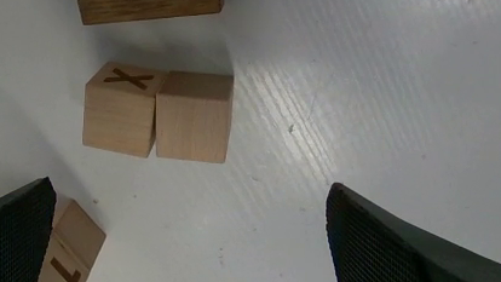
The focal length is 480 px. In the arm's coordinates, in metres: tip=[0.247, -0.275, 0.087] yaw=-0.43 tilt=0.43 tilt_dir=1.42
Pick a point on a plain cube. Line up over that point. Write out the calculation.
Plain cube: pixel (193, 101)
Going straight down, the gripper lands at: (209, 120)
Error right in the picture: about -0.007 m
Error up in the picture: about 0.008 m
Picture right, in the arm's axes = (cos(yaw), sin(yaw)) = (cos(-0.43), sin(-0.43)) = (0.909, -0.417)
Picture up, in the arm's axes = (-sin(yaw), cos(yaw)) = (0.417, 0.909)
Move = error right * picture right + error up * picture up = -0.007 * (0.909, -0.417) + 0.008 * (0.417, 0.909) = (-0.003, 0.010) m
New position = tip + move = (0.247, -0.275) + (-0.003, 0.010) = (0.244, -0.265) m
Length of the move = sqrt((-0.003)^2 + 0.010^2) = 0.010 m
Lined up before moving (within 0.02 m)? 0.010 < 0.02, so yes
